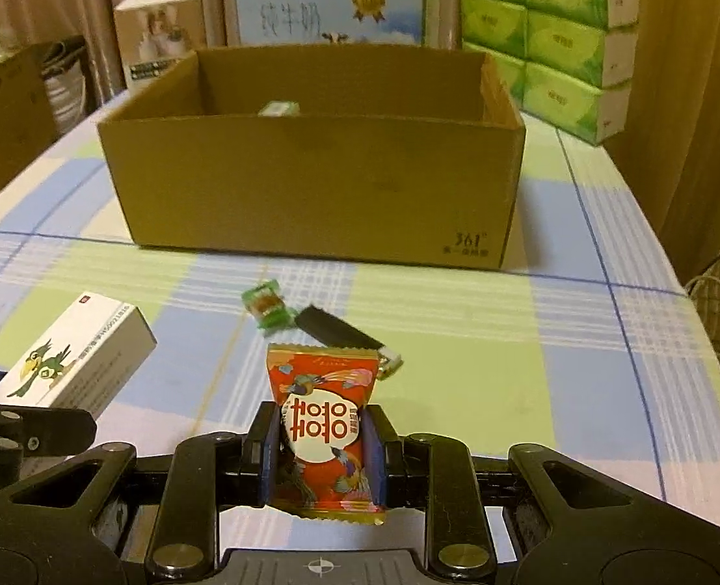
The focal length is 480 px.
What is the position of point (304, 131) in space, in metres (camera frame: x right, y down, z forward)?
(-0.037, -0.113, 0.328)

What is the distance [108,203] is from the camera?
0.485m

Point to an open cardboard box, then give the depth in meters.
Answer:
(315, 188), 0.361 meters

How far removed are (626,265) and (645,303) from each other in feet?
0.161

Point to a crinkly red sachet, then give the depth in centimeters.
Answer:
(324, 429), 13.5 centimeters

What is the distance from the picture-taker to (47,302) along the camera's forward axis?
14.42 inches

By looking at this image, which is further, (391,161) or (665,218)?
(665,218)

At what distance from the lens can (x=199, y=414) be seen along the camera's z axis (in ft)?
0.956

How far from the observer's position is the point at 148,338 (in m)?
0.204

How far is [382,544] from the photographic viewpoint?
23.0 centimetres

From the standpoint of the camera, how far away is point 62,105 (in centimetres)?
131.0

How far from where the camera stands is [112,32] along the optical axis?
4.523ft

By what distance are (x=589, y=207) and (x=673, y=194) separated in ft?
1.588

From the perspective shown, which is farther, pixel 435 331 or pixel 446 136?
pixel 435 331

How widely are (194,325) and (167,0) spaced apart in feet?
1.599

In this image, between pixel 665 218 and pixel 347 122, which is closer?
pixel 347 122

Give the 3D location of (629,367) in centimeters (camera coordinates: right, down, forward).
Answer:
(20.0, 5.4, 31.9)

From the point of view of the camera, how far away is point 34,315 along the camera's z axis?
0.354 m

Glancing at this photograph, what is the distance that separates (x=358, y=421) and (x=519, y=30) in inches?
25.46
